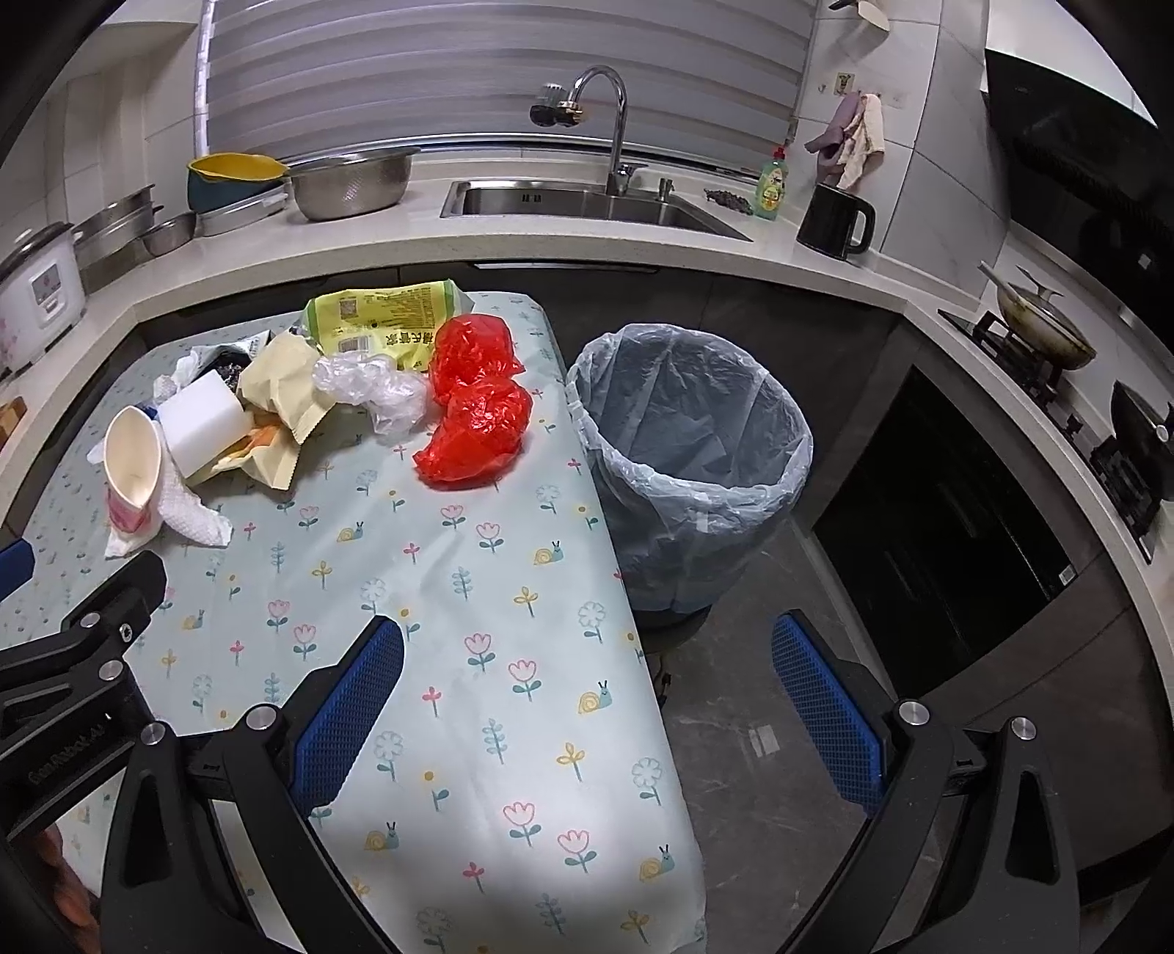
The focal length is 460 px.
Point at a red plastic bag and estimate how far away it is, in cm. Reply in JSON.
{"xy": [475, 442], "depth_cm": 29.8}
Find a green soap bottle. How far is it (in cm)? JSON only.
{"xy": [772, 183], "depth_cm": 92.4}
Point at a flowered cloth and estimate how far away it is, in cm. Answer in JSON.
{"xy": [511, 806], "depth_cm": 18.2}
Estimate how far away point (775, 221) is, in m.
1.008
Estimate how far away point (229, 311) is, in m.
0.497
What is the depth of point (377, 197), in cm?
62.5
